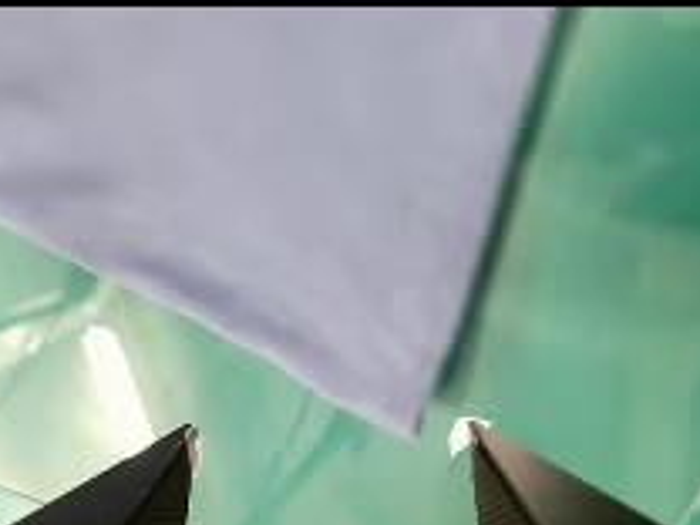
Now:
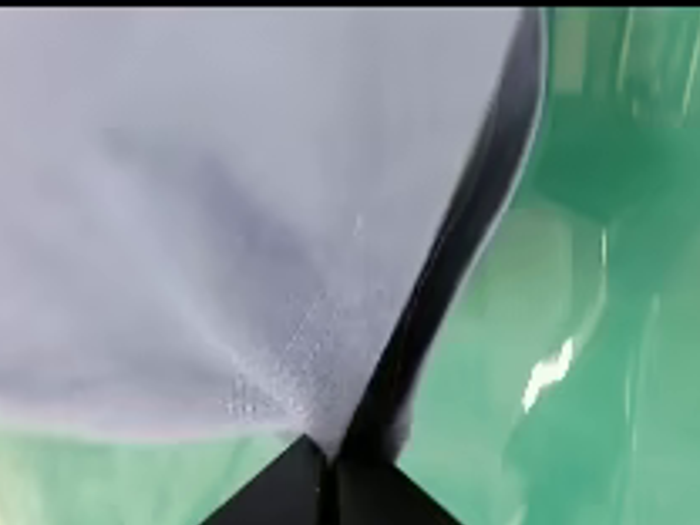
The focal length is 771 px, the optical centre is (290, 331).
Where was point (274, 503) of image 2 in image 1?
on the gripper
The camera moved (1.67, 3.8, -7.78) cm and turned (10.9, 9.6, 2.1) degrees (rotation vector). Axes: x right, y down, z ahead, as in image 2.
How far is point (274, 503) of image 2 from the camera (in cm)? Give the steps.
In image 1: it moves with the camera, so can't triangulate
Depth by eye ≈ 12.5 cm
